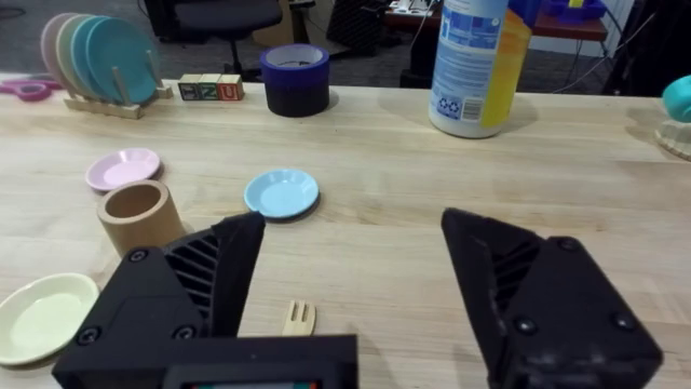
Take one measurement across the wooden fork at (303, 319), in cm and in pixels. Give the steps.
True size ≈ 2.3 cm
Endpoints: (286, 316), (315, 322)
Size in pixels = sqrt((315 - 286)^2 + (322 - 316)^2) = 30 px
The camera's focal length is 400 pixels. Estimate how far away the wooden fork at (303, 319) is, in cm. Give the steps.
Depth = focal length * true size / size in pixels = 400 * 2.3 / 30 = 30.7 cm
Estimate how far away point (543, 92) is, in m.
2.44
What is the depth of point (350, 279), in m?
0.35
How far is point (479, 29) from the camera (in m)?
0.43
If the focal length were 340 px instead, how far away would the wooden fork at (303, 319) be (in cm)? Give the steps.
Depth = focal length * true size / size in pixels = 340 * 2.3 / 30 = 26.1 cm
